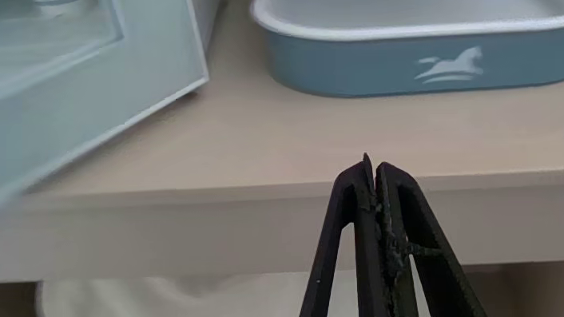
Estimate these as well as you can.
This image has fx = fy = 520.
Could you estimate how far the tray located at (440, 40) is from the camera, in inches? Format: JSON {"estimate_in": 16.8}
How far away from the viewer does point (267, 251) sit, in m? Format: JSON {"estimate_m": 0.409}
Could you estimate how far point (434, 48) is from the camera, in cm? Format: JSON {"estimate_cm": 43.0}
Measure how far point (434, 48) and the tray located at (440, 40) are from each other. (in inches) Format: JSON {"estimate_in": 0.3}
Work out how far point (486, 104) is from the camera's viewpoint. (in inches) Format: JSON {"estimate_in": 16.9}
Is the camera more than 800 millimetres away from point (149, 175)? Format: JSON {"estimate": false}
